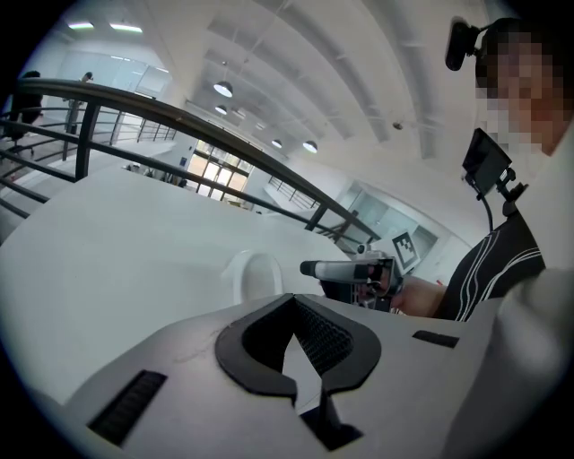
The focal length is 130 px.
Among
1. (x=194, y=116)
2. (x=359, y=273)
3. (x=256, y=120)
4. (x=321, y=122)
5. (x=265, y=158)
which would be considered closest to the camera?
(x=359, y=273)

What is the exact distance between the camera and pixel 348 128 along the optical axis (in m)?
3.84

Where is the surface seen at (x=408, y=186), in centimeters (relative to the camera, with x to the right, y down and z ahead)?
(329.1, -117.2, 298.5)

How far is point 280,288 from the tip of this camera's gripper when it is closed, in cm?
12.9

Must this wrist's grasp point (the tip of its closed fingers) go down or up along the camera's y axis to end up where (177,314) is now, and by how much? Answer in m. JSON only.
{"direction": "down", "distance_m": 0.064}

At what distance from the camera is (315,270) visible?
0.19 metres

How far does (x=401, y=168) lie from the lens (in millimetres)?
3136

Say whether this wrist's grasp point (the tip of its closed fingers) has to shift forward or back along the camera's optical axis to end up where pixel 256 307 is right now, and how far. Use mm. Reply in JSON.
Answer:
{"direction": "back", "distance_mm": 30}

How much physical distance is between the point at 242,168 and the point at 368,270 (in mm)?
6923

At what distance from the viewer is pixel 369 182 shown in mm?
3806

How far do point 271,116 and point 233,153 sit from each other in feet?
20.82

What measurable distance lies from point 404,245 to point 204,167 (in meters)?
7.07

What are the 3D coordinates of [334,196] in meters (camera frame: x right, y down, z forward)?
(1.661, -1.192, 4.816)

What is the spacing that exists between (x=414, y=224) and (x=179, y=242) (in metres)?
6.10

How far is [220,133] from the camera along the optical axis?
0.45 metres

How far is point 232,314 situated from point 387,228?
19.591ft

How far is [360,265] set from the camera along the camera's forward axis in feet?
0.61

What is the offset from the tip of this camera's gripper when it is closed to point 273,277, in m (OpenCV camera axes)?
(-0.036, 0.032, 0.120)

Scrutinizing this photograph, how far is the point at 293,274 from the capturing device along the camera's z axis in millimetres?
390

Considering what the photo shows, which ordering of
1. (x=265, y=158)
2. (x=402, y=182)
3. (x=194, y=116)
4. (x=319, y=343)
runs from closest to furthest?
(x=319, y=343), (x=194, y=116), (x=265, y=158), (x=402, y=182)

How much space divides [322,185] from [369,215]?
2.33m

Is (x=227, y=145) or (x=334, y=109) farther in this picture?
(x=334, y=109)

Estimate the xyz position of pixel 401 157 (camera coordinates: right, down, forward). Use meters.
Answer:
(3.352, -2.165, 3.135)

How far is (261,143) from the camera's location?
617.8cm

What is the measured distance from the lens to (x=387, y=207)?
4.72 m

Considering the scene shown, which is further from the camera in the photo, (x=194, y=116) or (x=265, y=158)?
(x=265, y=158)

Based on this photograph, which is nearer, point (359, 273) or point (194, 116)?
point (359, 273)
